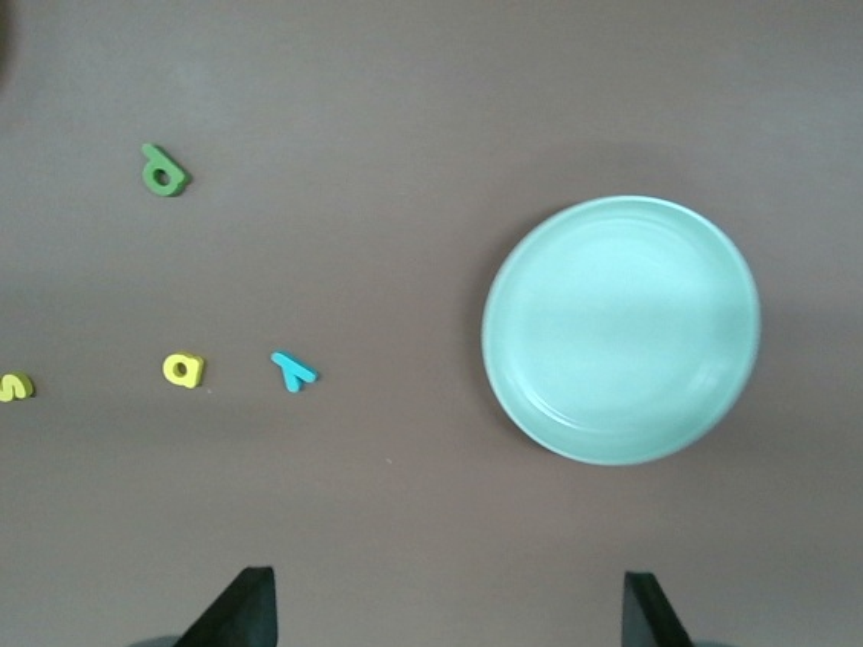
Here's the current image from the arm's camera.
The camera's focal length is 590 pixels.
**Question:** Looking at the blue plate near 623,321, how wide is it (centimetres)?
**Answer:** 20.0 cm

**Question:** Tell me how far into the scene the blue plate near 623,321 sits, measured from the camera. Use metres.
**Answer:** 0.442 m

